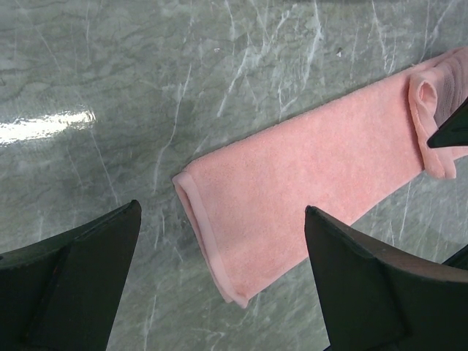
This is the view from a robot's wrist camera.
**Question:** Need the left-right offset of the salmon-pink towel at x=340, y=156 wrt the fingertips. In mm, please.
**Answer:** 145 millimeters right.

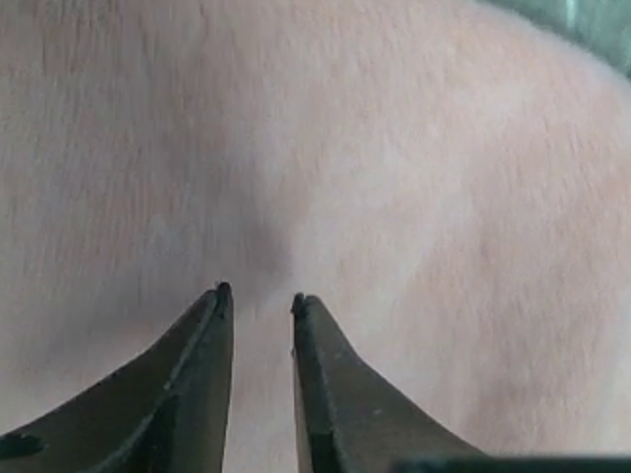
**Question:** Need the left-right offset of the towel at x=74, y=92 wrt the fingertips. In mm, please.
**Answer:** 35 millimeters left.

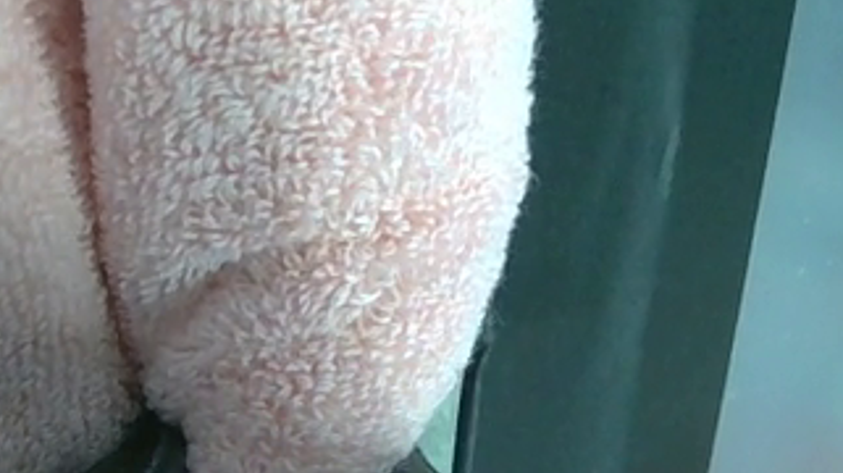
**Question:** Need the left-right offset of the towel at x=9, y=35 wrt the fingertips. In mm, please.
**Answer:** 25 millimeters left.

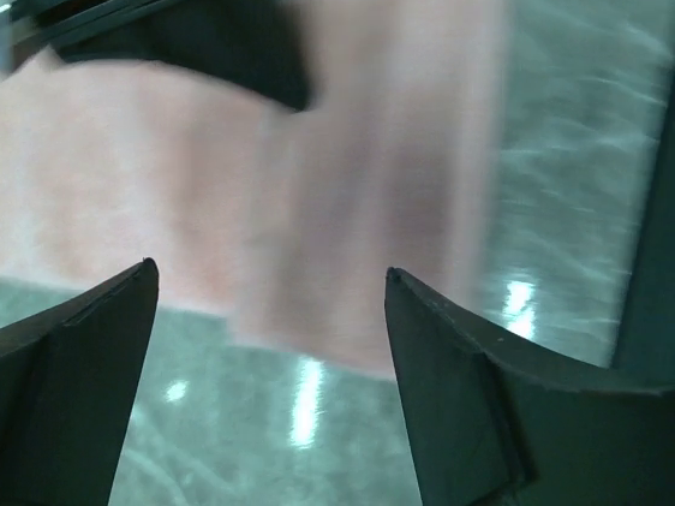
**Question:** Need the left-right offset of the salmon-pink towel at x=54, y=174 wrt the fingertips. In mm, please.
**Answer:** 152 millimeters left.

